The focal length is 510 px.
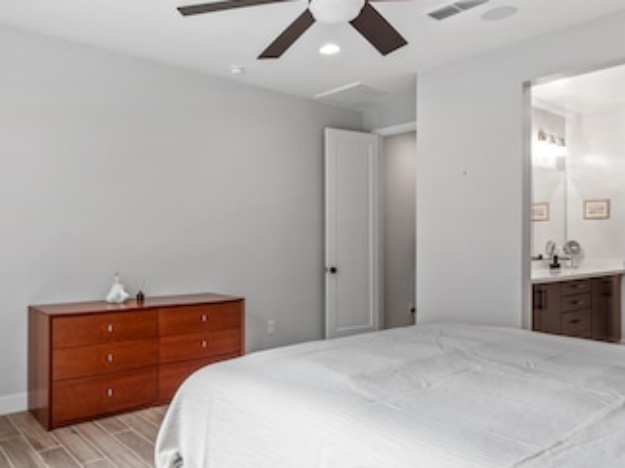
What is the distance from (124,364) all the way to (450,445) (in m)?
2.53

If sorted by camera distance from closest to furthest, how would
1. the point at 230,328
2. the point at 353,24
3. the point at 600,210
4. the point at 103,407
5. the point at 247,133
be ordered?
the point at 353,24 → the point at 103,407 → the point at 230,328 → the point at 247,133 → the point at 600,210

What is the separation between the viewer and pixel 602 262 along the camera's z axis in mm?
5954

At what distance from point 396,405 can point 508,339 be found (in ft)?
4.50

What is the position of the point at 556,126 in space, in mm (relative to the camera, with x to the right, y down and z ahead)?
(2514, -1153, 6079)

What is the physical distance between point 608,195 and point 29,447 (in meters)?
5.93

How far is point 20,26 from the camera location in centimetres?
316

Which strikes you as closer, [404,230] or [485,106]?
[485,106]

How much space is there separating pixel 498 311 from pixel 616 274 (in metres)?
2.37

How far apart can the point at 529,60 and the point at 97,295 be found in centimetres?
354

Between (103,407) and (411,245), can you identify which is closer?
(103,407)

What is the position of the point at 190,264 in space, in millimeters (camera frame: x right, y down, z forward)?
(-1085, 268, 4232)

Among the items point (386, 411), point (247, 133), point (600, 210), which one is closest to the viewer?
point (386, 411)

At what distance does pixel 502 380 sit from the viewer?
1.95 m

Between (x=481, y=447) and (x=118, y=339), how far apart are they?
8.39ft

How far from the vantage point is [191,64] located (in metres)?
4.12

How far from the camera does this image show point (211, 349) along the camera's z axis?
3.82m

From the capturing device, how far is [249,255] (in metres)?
4.73

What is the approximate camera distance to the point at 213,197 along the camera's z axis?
14.5 feet

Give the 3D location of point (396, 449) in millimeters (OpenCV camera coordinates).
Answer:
(195, 546, 1329)

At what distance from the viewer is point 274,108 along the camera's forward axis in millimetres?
4955

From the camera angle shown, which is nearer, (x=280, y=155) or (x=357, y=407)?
(x=357, y=407)

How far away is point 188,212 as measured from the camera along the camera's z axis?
4222 mm
